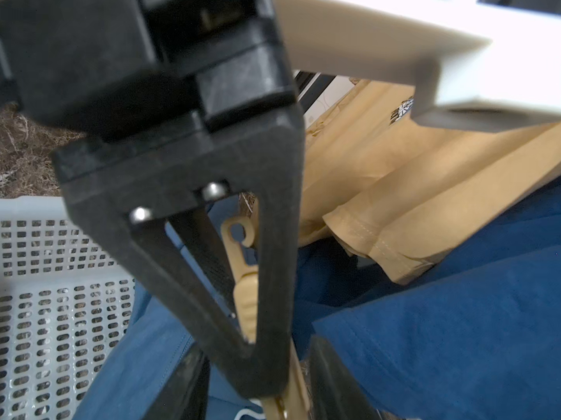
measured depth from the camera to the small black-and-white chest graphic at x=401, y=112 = 29.0cm
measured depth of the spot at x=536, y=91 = 6.9cm
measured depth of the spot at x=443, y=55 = 7.2cm
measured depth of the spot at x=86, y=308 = 28.7cm
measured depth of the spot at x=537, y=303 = 11.3cm
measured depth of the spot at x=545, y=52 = 6.8cm
